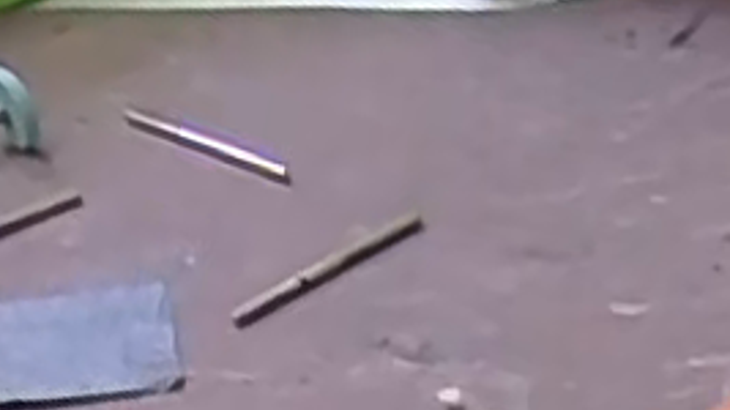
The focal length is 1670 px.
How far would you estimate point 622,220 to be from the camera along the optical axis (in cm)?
29.4

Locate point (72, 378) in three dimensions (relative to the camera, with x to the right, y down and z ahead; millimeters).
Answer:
(-44, 26, 256)

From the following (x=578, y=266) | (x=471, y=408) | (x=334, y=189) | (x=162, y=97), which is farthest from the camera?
(x=162, y=97)

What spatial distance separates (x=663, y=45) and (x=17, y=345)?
0.526 ft

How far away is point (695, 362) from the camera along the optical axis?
0.832ft

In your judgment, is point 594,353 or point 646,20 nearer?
point 594,353

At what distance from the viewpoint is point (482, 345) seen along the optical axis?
260 millimetres

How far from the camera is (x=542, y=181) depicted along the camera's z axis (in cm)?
30.8

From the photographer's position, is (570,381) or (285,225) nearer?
(570,381)

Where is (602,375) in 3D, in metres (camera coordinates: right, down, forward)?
(0.036, 0.026, 0.251)

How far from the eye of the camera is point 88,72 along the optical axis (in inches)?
14.16

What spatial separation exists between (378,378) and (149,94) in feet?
0.388

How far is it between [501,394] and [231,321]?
1.87 inches

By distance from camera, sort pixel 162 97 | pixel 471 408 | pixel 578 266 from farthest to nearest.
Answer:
pixel 162 97, pixel 578 266, pixel 471 408

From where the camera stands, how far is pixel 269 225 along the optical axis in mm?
302

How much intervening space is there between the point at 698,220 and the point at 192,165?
0.096 meters

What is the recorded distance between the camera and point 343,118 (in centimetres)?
33.6

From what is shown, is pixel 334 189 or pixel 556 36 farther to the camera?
pixel 556 36

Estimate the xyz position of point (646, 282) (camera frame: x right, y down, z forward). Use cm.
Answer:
(4.6, 1.3, 27.5)

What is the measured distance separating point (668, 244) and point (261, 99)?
9.4 centimetres

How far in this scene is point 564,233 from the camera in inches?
11.47

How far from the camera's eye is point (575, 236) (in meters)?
0.290

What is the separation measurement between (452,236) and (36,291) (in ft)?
0.233
